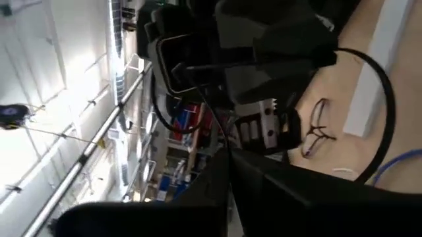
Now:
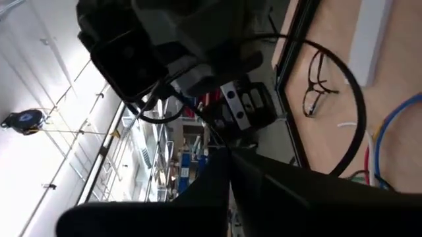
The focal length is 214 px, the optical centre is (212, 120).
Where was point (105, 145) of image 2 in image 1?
[86, 154]
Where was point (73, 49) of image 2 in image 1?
[76, 54]
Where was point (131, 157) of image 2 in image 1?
[109, 170]
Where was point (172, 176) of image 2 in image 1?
[147, 197]
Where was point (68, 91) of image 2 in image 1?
[61, 93]
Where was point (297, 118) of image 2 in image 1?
[293, 156]
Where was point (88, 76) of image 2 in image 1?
[85, 81]
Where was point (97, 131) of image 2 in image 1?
[80, 138]
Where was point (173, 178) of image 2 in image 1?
[147, 200]
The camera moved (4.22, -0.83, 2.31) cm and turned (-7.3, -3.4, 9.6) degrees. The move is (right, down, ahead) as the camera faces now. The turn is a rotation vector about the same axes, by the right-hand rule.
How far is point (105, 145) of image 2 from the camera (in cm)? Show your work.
Match in image 1: (86, 154)
Lens distortion: small
Corrected for the turn = (86, 154) rotated by (7.3, 3.4, -9.6) degrees = (109, 144)
Disparity in x = 109 - 105 = 4 px, too small to triangulate
Depth ≈ 282.8 cm
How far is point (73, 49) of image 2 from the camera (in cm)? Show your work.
Match in image 1: (76, 54)
Lens distortion: small
Corrected for the turn = (76, 54) rotated by (7.3, 3.4, -9.6) degrees = (77, 49)
Disparity in x = 77 - 73 = 4 px, too small to triangulate
Depth ≈ 330.3 cm
